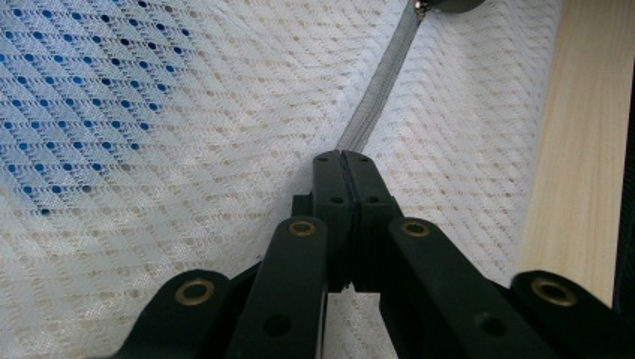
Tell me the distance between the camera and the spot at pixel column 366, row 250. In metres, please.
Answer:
approximately 0.079 meters
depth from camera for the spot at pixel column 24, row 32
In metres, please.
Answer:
approximately 0.106 meters
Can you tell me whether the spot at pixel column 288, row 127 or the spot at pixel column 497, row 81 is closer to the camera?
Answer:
the spot at pixel column 288, row 127
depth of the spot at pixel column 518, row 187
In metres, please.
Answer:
approximately 0.132 meters
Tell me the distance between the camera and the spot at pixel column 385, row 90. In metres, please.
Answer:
approximately 0.137 meters
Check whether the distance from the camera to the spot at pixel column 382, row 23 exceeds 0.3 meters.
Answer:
no
